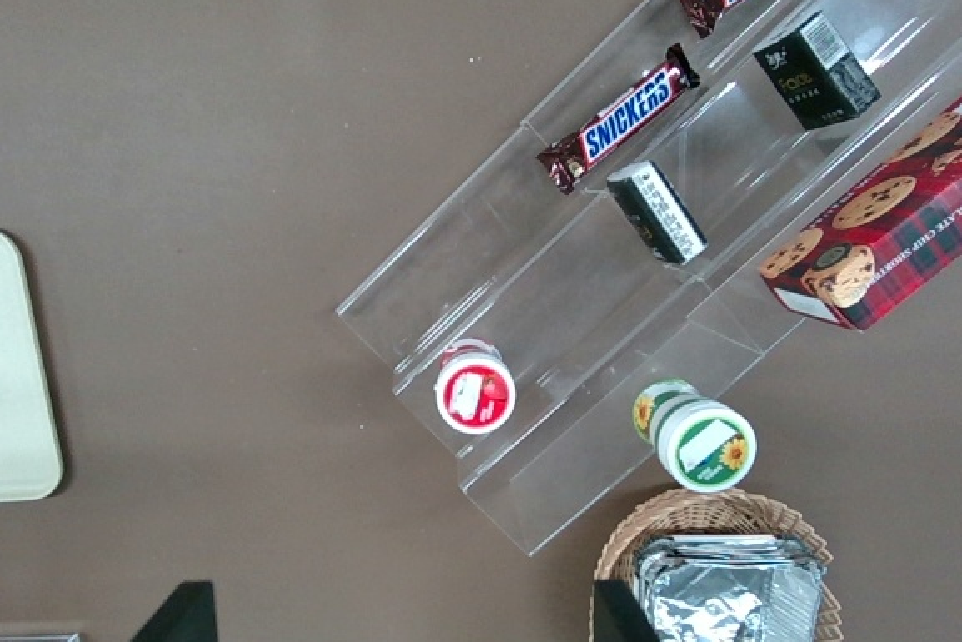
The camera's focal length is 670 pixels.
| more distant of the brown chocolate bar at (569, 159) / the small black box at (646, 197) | brown chocolate bar |
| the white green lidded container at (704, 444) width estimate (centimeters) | 5 |
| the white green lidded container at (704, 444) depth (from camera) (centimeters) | 37 |
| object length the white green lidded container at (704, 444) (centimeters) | 8 |
